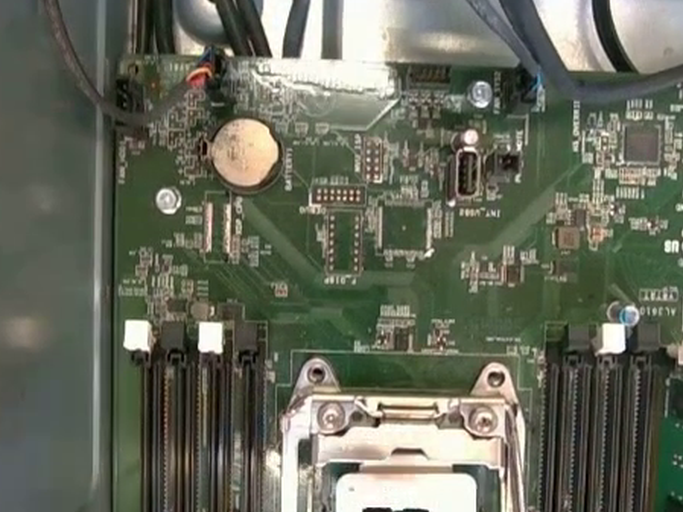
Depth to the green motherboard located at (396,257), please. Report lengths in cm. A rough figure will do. ~19 cm
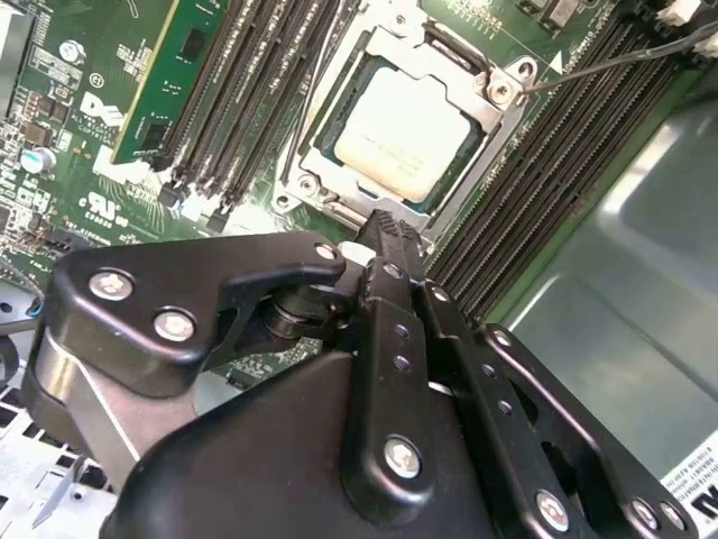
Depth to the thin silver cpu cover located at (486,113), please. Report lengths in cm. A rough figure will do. ~17 cm
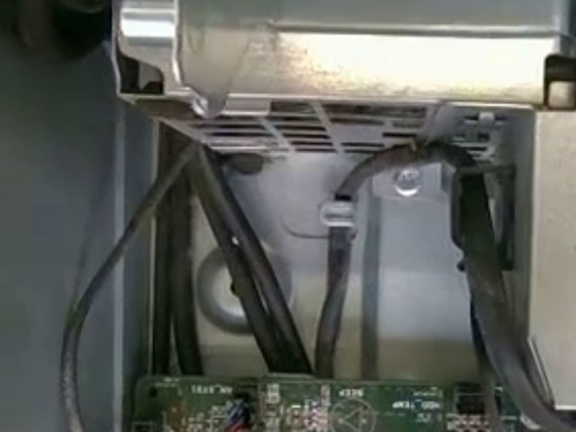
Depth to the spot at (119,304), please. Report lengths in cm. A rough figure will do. ~22 cm
